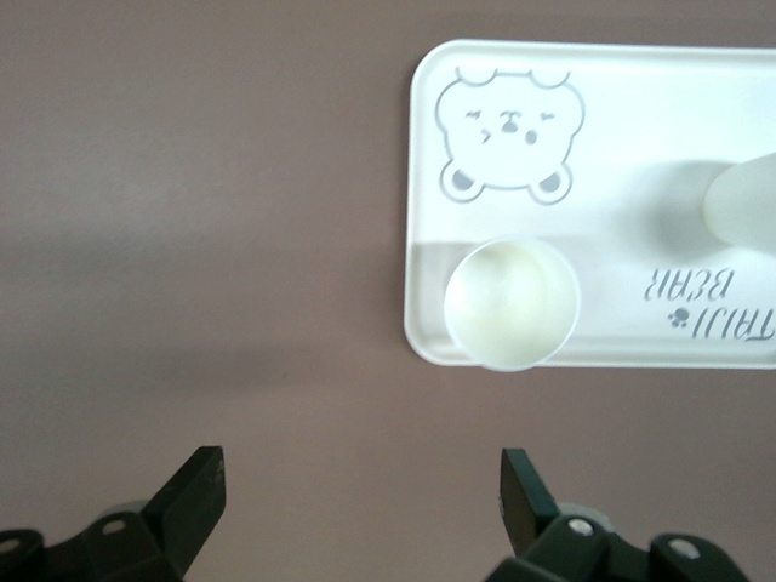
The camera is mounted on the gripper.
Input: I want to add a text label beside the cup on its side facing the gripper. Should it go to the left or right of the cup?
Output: left
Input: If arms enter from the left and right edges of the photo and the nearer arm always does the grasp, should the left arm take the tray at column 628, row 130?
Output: no
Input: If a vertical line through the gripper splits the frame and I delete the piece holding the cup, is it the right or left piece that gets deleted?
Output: right
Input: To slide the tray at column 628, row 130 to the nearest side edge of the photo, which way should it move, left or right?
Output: right
